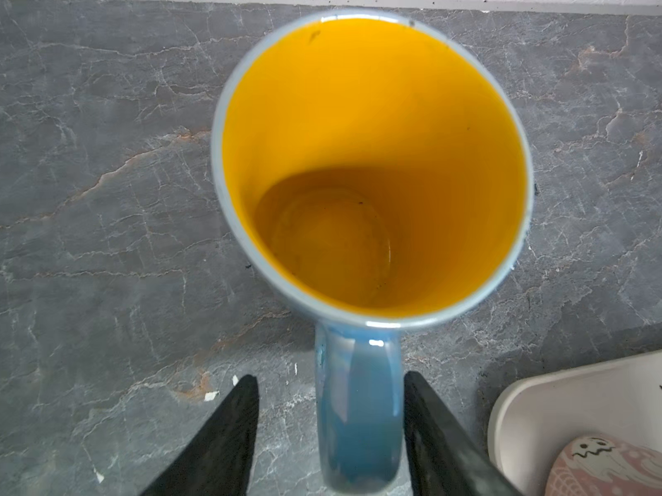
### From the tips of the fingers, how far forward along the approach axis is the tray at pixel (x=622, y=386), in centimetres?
5.4 cm.

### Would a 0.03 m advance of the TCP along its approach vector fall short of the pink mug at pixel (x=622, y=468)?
No.

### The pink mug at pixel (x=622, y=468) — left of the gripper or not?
No.

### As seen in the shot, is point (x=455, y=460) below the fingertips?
Yes.

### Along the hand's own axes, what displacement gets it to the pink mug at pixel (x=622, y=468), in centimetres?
14.2 cm to the right, 6.8 cm down, 1.1 cm forward.

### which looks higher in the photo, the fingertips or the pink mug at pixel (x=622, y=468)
The fingertips.

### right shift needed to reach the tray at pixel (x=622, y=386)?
Yes.

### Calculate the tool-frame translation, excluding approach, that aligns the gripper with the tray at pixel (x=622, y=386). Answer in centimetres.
18.5 cm to the right, 7.1 cm down.

